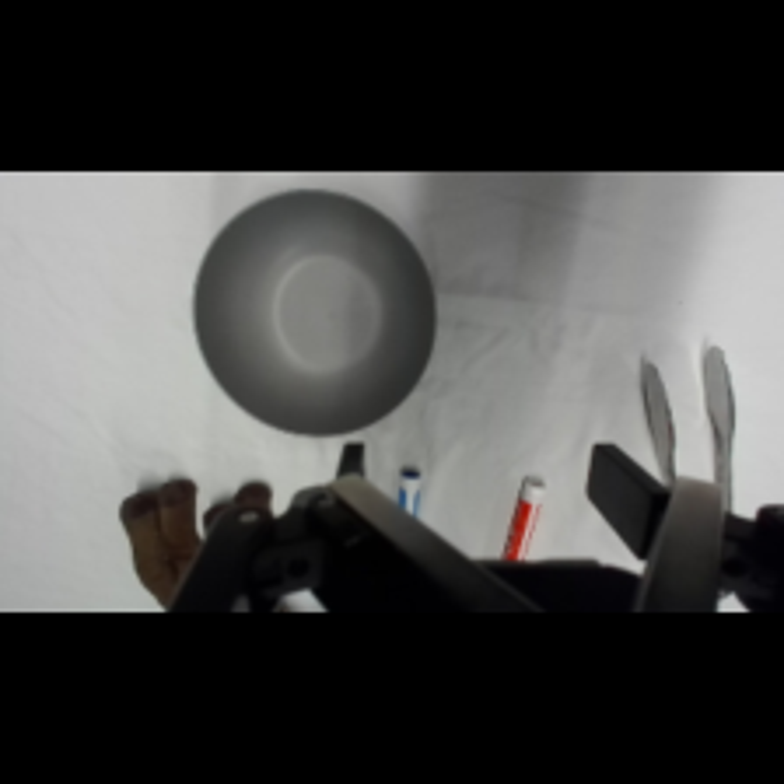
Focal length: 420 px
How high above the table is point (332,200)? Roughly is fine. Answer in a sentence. Point (332,200) is 2 cm above the table.
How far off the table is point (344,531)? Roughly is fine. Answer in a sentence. Measured up from the table, point (344,531) is at 28 cm.
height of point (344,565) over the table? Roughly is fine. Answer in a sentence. Measured up from the table, point (344,565) is at 28 cm.
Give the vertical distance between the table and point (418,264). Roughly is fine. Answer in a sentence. Measured up from the table, point (418,264) is at 2 cm.
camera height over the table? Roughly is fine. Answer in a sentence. The camera is 37 cm above the table.
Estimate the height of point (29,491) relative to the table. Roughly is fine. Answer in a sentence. Relative to the table, the height of point (29,491) is 0 cm.
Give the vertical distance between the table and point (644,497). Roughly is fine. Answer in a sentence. Measured up from the table, point (644,497) is at 26 cm.
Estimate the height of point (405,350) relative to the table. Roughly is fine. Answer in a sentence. Measured up from the table, point (405,350) is at 2 cm.
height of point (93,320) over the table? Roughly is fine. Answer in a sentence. Point (93,320) is 0 cm above the table.
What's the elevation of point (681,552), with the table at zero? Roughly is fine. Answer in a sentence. Measured up from the table, point (681,552) is at 29 cm.
